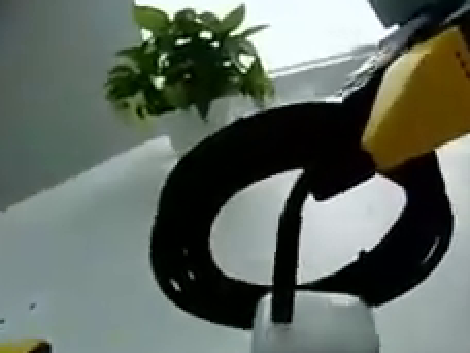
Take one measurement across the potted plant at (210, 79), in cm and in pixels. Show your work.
Physical span ≈ 38.2 cm
Opposite edges: (106, 79), (271, 79)
Span in the image = 271 - 106 = 165 px
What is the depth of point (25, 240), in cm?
63.1
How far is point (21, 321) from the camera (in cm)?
33.2
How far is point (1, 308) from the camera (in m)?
0.366
